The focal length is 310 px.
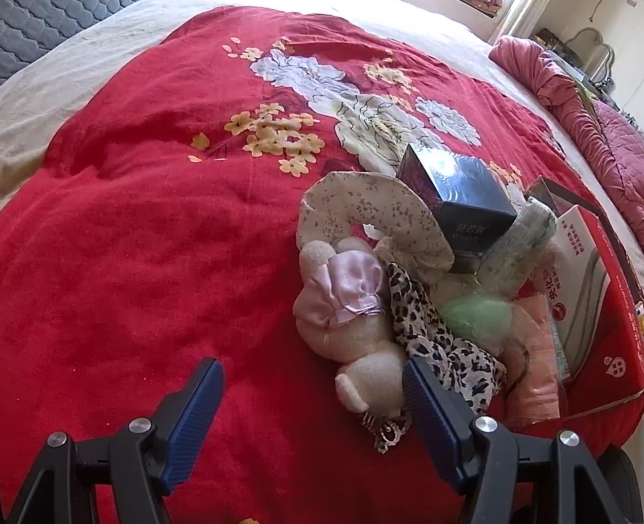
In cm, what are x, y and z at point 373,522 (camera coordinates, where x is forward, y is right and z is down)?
(12.8, 3.0, 14.5)

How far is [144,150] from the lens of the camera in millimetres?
220

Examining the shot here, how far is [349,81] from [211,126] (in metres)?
0.226

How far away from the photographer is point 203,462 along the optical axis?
0.122 m

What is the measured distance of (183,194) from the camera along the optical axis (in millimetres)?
194

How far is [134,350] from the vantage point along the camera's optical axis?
14.0cm

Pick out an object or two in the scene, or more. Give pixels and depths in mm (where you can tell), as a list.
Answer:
- leopard-print cloth (440, 336)
- red flowered quilt (141, 255): 166 mm
- pink satin dress (349, 311): 153 mm
- floral fabric ring (370, 210)
- rolled pink towel (531, 367): 172 mm
- green fluffy ball (475, 315): 186 mm

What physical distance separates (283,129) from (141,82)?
0.554 feet

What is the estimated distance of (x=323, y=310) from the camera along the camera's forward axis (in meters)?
0.157

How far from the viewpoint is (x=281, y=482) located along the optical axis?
12.8cm

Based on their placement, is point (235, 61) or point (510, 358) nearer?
point (510, 358)

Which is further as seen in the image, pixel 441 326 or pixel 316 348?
pixel 441 326

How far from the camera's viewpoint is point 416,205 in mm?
181

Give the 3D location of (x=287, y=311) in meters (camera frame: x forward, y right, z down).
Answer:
(0.182, -0.020, 0.029)

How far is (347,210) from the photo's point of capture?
20.0 centimetres

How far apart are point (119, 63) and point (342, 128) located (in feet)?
1.035

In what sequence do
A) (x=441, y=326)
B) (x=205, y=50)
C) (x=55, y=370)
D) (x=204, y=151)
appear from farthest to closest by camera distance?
(x=205, y=50) → (x=204, y=151) → (x=441, y=326) → (x=55, y=370)

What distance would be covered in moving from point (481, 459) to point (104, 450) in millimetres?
103
